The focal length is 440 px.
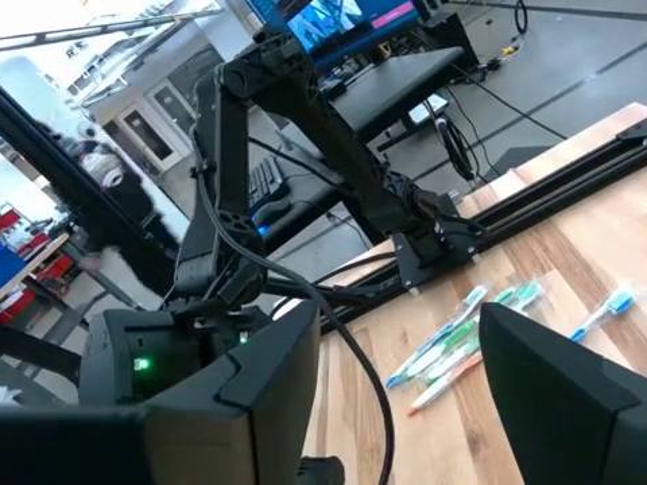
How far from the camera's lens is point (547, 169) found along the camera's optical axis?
2.299ft

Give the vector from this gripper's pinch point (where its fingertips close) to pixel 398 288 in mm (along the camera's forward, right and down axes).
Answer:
(576, 100, 55)

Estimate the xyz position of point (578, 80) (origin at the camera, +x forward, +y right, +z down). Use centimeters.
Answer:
(277.2, 170.6, -108.5)

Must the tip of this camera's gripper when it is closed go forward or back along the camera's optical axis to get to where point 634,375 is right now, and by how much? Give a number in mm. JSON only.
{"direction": "back", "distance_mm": 45}

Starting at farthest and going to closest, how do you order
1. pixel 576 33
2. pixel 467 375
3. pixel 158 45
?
1. pixel 158 45
2. pixel 576 33
3. pixel 467 375

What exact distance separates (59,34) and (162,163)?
1600 mm

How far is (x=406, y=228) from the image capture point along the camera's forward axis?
0.635 meters

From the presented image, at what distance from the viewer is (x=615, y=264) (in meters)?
0.483

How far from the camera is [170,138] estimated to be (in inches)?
212.53

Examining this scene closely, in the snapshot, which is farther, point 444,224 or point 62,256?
point 62,256

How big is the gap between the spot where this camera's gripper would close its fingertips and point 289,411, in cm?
4.0

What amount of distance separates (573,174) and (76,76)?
5.183 meters

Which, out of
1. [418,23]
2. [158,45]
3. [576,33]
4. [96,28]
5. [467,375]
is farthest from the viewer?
[158,45]

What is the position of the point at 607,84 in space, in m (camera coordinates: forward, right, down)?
(2.525, 1.737, -0.970)

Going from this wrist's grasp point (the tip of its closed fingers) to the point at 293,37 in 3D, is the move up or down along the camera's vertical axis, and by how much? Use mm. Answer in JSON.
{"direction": "up", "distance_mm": 238}

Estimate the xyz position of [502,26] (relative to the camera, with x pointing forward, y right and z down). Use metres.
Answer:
(4.443, 1.884, -2.278)

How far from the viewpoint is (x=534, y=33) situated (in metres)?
3.988

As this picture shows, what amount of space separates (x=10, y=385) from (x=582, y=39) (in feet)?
15.280

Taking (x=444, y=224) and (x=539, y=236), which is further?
(x=444, y=224)

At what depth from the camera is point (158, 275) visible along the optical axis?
0.676 meters

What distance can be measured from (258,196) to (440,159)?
2.080 m

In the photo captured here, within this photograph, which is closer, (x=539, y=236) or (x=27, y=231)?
(x=539, y=236)

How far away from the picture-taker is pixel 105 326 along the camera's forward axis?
0.311m

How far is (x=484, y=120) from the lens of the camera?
313.0cm

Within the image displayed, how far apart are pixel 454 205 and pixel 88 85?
5214 mm

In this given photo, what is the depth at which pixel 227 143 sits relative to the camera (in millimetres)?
406

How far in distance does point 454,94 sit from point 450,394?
387.8 cm
